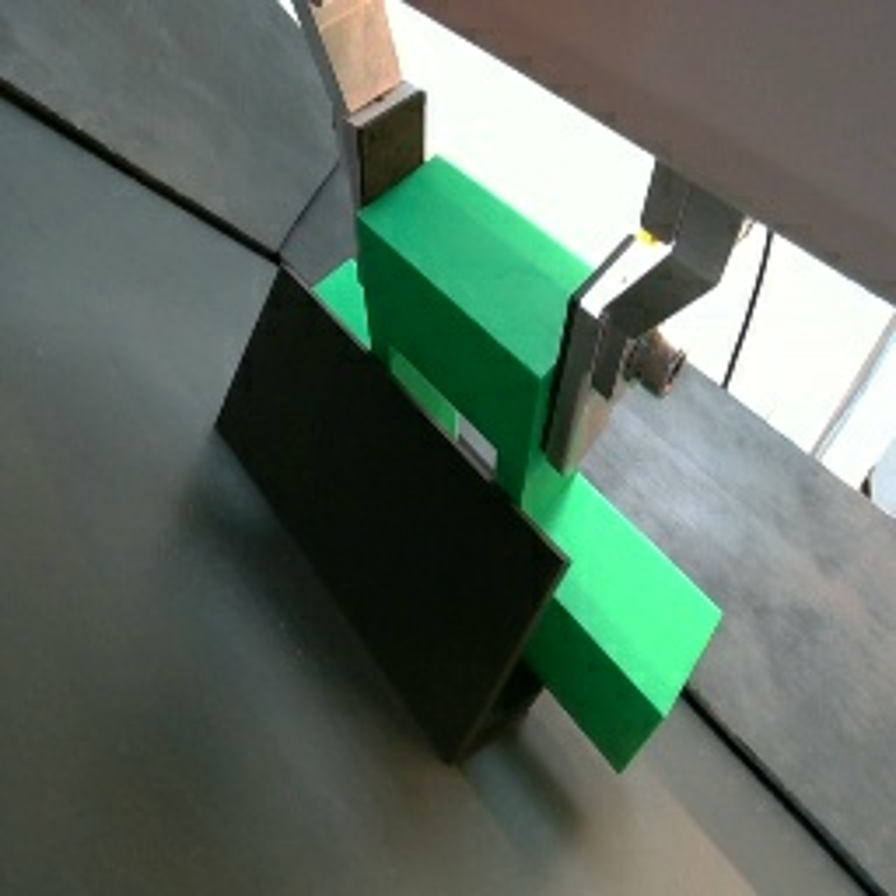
The physical width of the fixture comes out to 5.1 cm.
Measured along its longest side, the fixture is about 11.7 cm.
